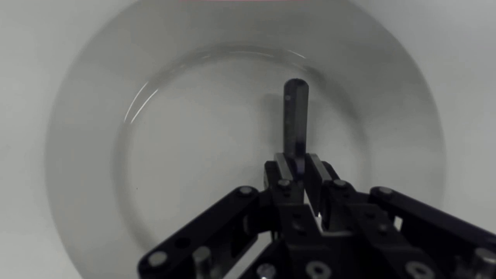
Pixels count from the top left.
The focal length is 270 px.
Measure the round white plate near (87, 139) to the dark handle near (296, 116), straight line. 141mm
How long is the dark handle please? 53mm
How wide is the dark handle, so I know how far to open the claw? 14mm
